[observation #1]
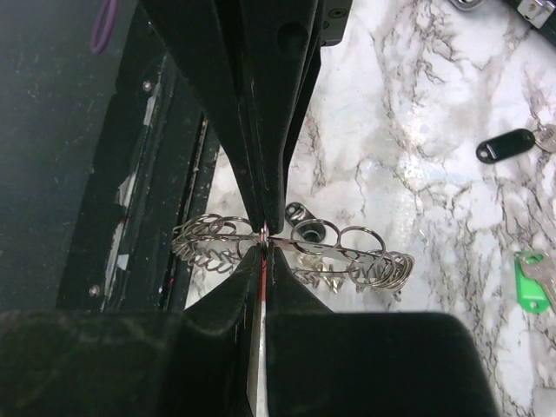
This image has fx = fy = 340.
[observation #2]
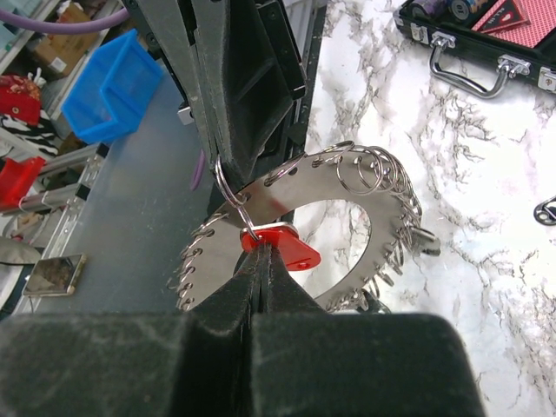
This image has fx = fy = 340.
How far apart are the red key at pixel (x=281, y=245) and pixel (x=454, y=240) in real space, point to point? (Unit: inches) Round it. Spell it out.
ten inches
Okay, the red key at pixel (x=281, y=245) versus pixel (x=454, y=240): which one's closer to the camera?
the red key at pixel (x=281, y=245)
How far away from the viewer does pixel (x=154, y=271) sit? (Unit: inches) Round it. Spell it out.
twenty-one inches
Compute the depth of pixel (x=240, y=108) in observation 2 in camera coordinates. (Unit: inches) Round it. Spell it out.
six inches
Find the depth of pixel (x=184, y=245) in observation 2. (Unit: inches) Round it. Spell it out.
twenty inches
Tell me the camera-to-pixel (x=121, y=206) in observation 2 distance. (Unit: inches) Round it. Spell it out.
twenty-six inches
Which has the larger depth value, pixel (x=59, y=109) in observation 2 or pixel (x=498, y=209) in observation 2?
pixel (x=59, y=109) in observation 2
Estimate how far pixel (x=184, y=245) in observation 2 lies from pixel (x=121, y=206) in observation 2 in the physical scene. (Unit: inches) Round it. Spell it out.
nine inches
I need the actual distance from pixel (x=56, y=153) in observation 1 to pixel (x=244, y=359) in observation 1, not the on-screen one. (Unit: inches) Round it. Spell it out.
eighteen inches
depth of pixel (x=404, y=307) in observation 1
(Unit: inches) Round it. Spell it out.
twelve inches
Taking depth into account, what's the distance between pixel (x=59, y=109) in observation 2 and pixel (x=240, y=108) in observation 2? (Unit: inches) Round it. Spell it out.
eighty-six inches
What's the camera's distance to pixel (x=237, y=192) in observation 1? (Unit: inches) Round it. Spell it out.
fourteen inches
